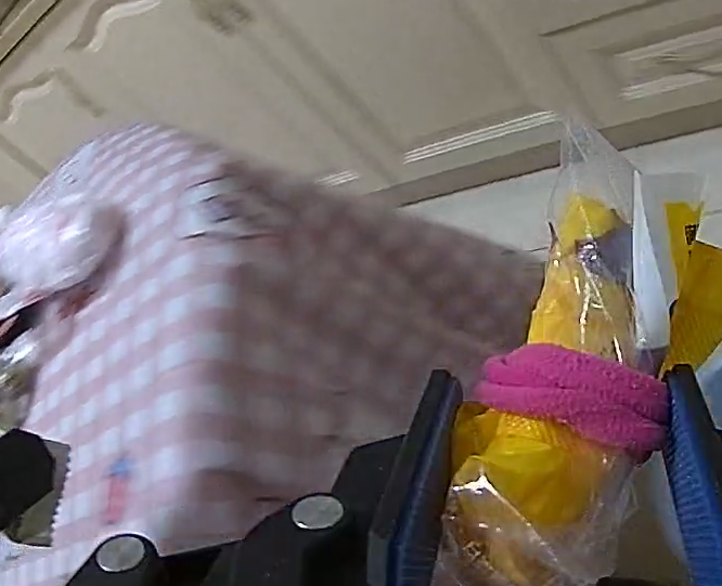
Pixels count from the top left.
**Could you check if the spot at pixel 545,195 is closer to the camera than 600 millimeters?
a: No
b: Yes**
a

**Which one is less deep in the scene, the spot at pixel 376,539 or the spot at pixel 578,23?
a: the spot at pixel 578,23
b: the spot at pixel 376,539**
b

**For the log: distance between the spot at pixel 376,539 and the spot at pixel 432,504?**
17 millimeters

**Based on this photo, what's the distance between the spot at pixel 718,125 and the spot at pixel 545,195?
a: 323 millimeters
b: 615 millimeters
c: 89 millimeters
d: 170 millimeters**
a

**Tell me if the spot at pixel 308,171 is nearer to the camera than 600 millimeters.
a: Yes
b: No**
b

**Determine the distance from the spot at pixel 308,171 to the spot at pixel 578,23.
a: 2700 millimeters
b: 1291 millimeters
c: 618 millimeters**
c

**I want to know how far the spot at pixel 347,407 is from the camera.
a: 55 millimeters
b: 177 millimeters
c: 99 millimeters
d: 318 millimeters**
d

